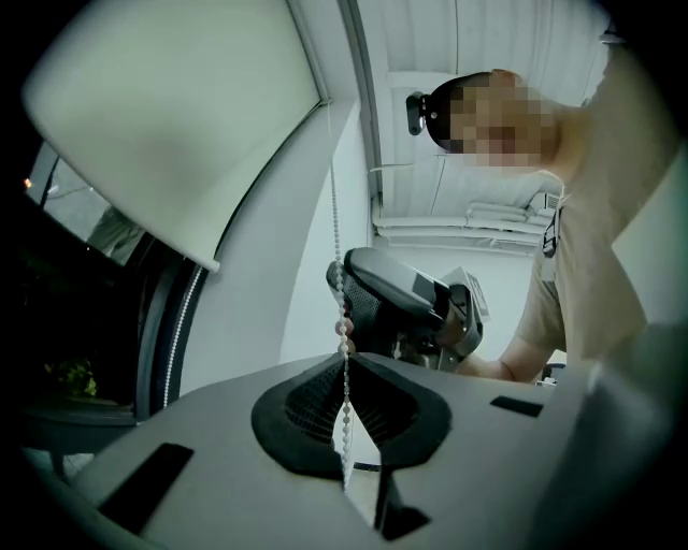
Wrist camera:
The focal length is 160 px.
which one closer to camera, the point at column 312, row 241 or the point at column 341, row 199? the point at column 312, row 241
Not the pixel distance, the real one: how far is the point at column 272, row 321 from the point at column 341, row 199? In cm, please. about 39.2 cm
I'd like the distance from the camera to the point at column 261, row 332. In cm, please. about 21.2 cm
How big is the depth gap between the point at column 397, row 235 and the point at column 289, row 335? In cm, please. about 152.8 cm
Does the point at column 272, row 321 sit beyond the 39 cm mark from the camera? nope
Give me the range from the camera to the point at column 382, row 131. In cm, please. about 95.0 cm
